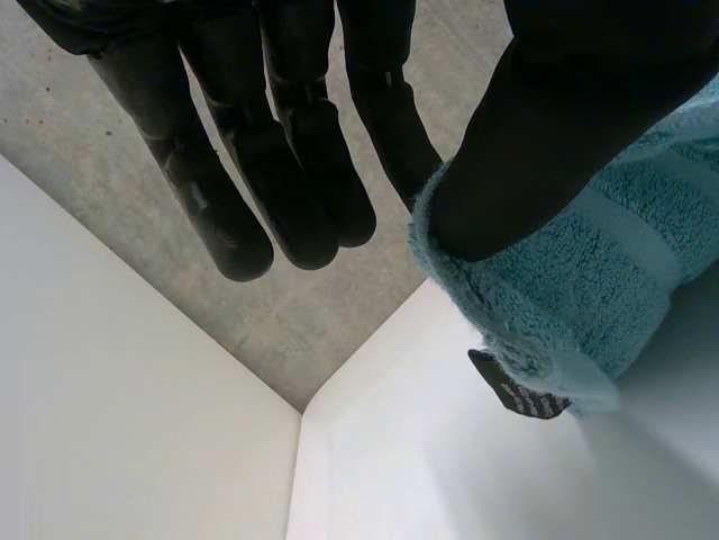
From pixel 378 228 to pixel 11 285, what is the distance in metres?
0.437

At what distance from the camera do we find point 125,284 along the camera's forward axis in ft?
1.917

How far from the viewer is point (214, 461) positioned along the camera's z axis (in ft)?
1.469

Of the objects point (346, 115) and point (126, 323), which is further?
point (346, 115)

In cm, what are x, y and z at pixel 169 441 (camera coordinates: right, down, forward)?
(-18.5, 16.2, 42.4)

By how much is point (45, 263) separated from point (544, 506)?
53.8 cm

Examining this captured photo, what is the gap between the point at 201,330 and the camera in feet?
2.117

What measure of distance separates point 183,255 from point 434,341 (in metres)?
0.386

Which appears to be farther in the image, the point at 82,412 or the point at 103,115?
the point at 103,115

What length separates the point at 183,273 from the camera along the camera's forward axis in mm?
645

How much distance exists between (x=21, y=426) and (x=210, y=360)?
275mm

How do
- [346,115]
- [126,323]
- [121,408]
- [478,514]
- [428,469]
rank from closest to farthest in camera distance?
[478,514]
[428,469]
[121,408]
[126,323]
[346,115]

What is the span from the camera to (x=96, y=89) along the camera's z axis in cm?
59.4

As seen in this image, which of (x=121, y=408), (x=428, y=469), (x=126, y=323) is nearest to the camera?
(x=428, y=469)

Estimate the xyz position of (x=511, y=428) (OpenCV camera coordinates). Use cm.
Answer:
(10.1, 10.3, 29.4)

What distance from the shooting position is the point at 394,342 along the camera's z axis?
1.881 feet

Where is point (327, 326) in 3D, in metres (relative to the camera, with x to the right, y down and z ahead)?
(-0.050, 0.080, 0.671)

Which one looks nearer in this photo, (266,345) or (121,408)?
(121,408)

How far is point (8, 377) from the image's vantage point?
0.352 meters

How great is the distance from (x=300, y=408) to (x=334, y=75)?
1.613ft

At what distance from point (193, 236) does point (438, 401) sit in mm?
431

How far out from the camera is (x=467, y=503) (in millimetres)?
272

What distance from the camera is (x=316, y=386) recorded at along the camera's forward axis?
0.683 m
